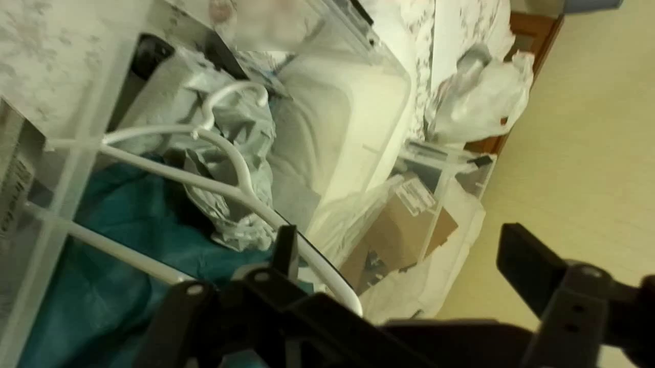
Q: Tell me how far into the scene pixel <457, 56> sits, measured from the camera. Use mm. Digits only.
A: 1159
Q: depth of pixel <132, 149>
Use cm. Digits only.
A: 37.2
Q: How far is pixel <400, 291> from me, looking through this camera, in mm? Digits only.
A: 1113
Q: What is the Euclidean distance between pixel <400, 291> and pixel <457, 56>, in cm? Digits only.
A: 73.6
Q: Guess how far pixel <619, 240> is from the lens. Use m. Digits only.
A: 1.305
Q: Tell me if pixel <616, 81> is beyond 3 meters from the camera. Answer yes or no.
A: no
